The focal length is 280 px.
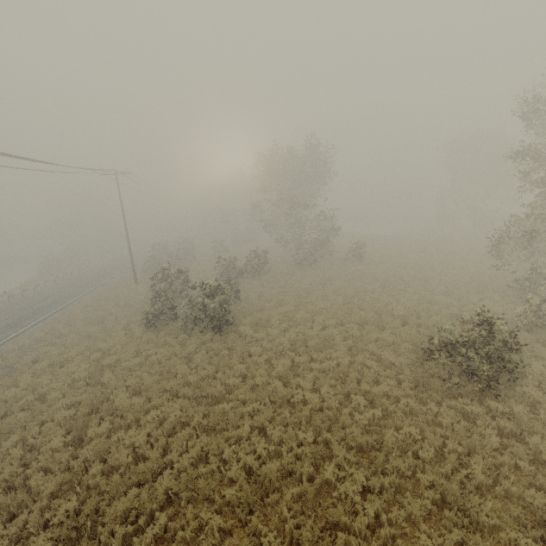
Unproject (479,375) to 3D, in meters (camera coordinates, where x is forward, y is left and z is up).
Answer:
(9.58, -7.18, -3.56)

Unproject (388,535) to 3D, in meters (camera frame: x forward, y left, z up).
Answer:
(5.86, -2.45, -5.55)

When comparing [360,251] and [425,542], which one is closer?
[425,542]

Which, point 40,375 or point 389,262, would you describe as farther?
point 389,262

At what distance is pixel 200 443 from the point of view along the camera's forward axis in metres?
8.64

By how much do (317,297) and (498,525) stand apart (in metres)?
15.2

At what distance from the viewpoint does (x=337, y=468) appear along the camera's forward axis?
7762 millimetres

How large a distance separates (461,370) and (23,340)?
23.9m

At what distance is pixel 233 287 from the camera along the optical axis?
21320 millimetres

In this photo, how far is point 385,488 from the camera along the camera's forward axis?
22.8 feet

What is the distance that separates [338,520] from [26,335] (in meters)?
23.2

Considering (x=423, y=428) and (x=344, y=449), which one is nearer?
(x=344, y=449)

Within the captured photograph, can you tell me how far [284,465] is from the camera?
782cm

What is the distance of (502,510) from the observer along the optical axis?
20.9ft

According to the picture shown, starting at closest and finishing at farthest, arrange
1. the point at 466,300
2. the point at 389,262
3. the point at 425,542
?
the point at 425,542, the point at 466,300, the point at 389,262

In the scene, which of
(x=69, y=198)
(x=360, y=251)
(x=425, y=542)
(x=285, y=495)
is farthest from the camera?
(x=69, y=198)

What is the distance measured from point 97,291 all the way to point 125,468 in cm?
2658

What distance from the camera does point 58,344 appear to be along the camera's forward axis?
55.9 ft

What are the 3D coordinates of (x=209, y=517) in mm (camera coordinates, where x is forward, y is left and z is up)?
(6359, 1457, -5585)

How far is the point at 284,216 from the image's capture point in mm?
29352
